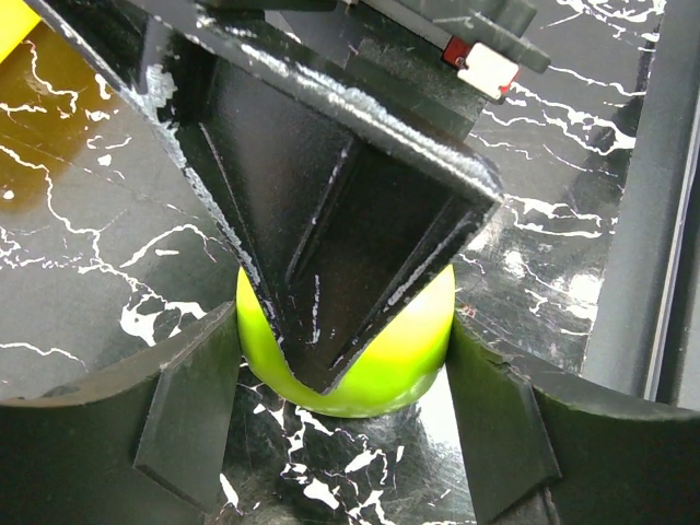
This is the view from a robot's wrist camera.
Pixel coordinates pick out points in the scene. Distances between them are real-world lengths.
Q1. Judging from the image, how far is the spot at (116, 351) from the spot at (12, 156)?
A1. 124 millimeters

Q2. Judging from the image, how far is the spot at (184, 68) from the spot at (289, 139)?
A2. 22 millimeters

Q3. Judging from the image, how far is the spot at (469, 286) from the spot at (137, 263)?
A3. 159 millimeters

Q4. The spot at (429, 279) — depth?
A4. 78 millimeters

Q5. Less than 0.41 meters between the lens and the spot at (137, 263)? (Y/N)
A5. Y

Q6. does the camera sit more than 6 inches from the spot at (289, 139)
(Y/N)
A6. N

